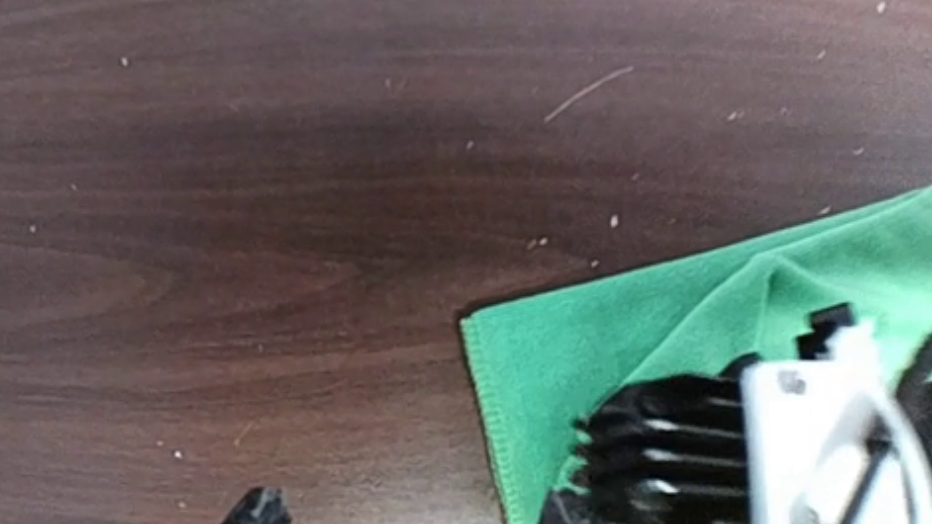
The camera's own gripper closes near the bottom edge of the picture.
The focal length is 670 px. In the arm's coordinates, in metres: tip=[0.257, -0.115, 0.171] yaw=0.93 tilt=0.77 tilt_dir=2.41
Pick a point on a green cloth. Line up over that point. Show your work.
Green cloth: pixel (551, 354)
Going straight down, the gripper lands at: (370, 450)
Error right in the picture ≈ 0.071 m
Error up in the picture ≈ 0.038 m
Picture right, in the arm's axes = (cos(yaw), sin(yaw)) = (cos(0.93), sin(0.93)) = (0.598, 0.802)
Picture up, in the arm's axes = (-sin(yaw), cos(yaw)) = (-0.802, 0.598)
Move = error right × picture right + error up × picture up = 0.071 × (0.598, 0.802) + 0.038 × (-0.802, 0.598) = (0.012, 0.080) m
Target = tip + move = (0.257, -0.115) + (0.012, 0.080) = (0.269, -0.035) m
Length of the move = √(0.012² + 0.080²) = 0.081 m
Already lined up (within 0.02 m)? 0.081 ≥ 0.02, so no
